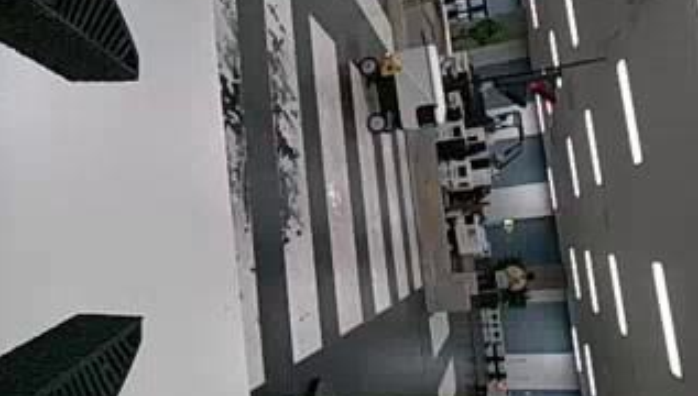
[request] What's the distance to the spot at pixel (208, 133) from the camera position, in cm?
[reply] 58.3 cm, roughly.
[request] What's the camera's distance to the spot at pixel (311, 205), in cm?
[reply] Roughly 295.1 cm.
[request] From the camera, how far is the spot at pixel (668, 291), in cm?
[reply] The camera is 547.0 cm from the spot at pixel (668, 291).
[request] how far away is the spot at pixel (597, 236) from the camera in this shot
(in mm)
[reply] I'd say 8784 mm.
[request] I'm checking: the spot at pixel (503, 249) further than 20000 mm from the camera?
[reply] No.
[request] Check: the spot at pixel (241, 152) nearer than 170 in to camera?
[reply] Yes.
